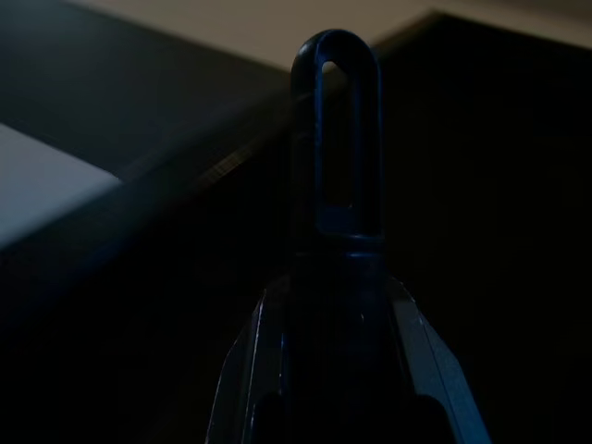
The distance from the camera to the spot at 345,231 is 3 inches.
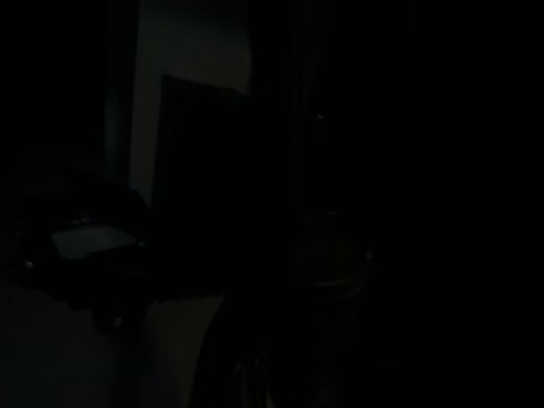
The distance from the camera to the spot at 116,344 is 35 inches.
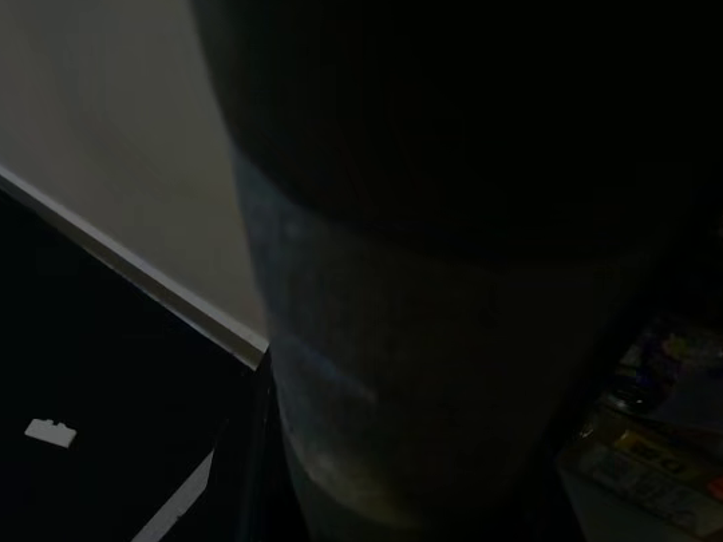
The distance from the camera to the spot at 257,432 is 3 inches.
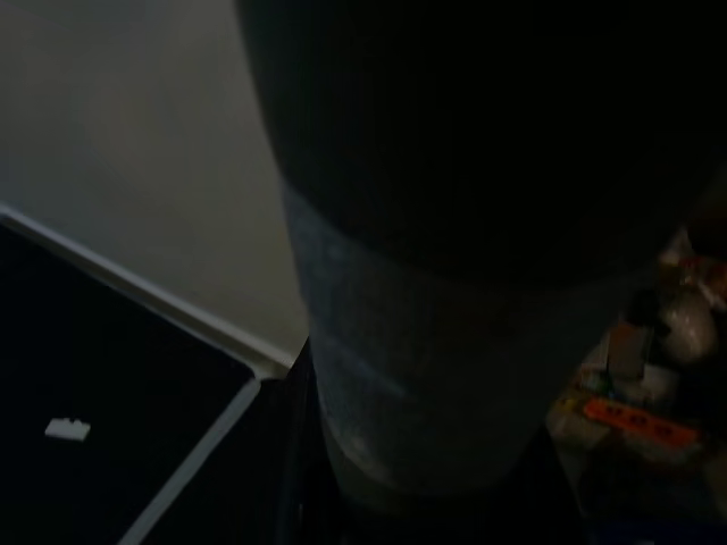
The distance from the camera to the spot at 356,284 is 2 inches.
